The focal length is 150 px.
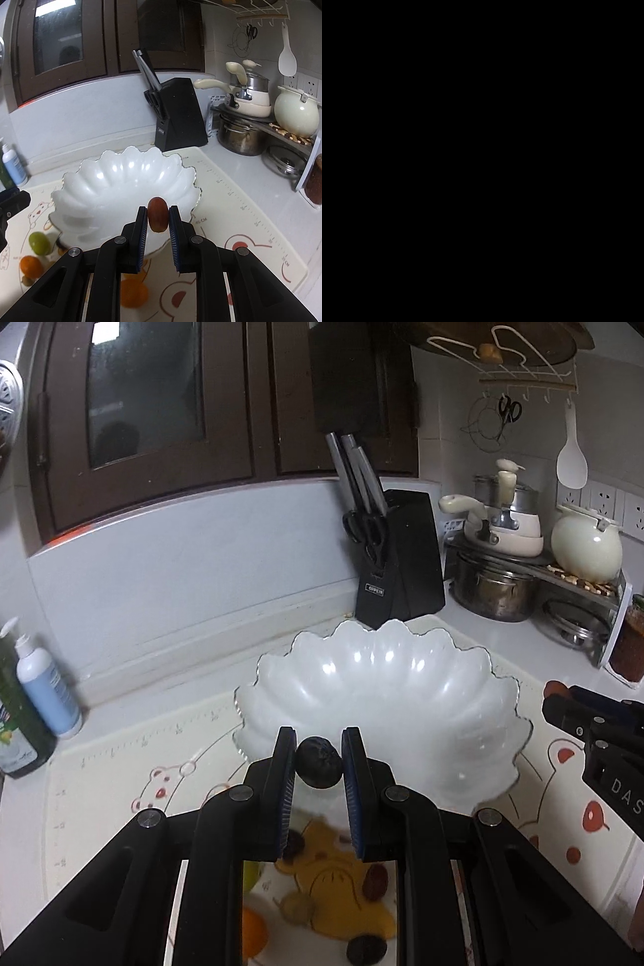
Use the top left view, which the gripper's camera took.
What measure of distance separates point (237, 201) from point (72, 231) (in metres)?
0.34

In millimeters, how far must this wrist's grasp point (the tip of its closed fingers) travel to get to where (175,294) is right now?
150

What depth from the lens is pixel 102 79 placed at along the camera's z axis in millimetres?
416

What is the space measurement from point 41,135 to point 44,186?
17.7 cm

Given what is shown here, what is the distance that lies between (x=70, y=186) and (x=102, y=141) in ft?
0.78

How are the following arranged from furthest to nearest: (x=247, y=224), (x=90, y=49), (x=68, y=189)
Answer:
(x=90, y=49) > (x=68, y=189) > (x=247, y=224)

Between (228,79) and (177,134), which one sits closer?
(177,134)

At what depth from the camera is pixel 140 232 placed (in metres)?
0.08

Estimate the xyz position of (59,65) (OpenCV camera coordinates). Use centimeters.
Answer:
(-34.5, -34.1, 36.6)

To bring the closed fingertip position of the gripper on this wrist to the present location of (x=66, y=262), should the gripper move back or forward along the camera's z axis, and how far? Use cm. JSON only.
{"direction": "back", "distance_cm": 7.8}

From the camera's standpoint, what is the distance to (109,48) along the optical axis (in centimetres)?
40.3

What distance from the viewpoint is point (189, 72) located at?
1.760ft

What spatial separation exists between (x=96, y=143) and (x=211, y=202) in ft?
1.33

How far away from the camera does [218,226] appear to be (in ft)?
0.84

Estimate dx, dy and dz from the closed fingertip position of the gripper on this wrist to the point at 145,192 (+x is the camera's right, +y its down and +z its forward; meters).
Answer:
(-0.032, 0.025, 0.206)

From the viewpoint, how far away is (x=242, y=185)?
346 mm

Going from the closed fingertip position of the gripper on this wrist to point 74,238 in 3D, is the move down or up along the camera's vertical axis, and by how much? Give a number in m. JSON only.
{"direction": "down", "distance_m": 0.077}

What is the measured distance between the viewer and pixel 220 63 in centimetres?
49.9

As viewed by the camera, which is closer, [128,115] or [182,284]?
[182,284]

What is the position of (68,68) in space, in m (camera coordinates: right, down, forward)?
(-0.312, -0.325, 0.383)

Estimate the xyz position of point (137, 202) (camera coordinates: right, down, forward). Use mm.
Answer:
(-48, 87, 308)

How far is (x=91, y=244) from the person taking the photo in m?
0.21

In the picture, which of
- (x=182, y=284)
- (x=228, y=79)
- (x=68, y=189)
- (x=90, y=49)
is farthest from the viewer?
(x=228, y=79)

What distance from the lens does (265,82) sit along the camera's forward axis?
1.169 feet

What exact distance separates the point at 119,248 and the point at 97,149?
0.48 meters

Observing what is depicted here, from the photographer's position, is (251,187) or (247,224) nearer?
(247,224)

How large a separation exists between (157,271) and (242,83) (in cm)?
50.4
